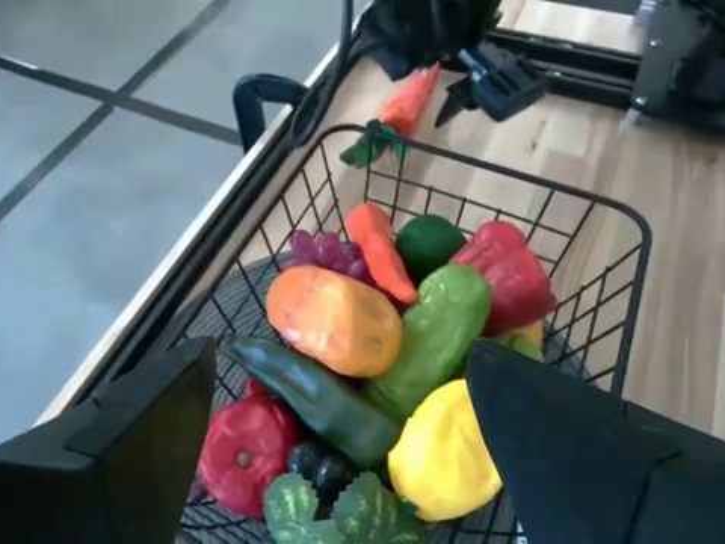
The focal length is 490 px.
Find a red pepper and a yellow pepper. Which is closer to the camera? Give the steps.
Red pepper: pixel (251, 435), depth ≈ 27.4 cm
Yellow pepper: pixel (446, 478), depth ≈ 20.5 cm
Compare the depths: 20.5 < 27.4
Closer: yellow pepper
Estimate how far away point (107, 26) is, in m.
2.245
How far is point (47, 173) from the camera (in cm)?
174.6
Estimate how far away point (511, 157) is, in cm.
49.2
